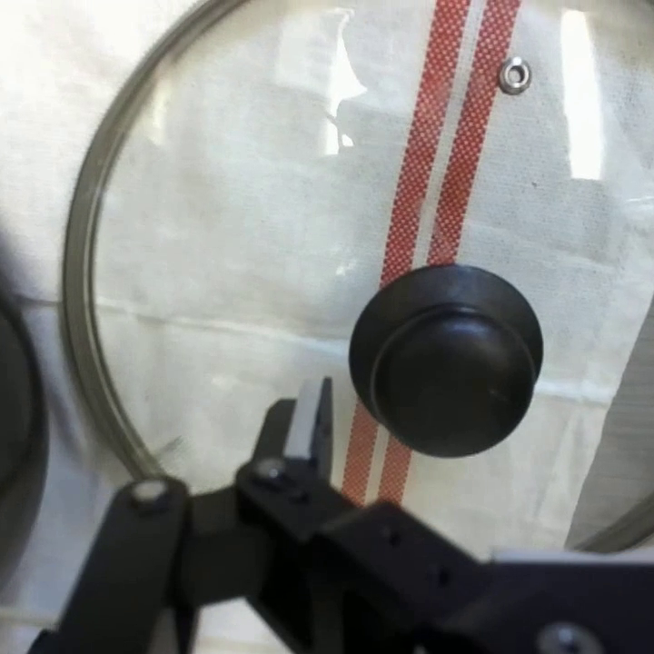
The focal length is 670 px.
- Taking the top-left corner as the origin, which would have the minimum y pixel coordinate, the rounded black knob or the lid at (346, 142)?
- The lid.
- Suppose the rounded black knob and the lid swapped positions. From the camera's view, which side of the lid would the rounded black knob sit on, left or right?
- Left.
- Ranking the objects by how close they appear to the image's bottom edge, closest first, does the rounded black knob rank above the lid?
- Yes.
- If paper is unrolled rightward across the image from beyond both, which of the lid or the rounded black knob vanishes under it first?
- The lid.
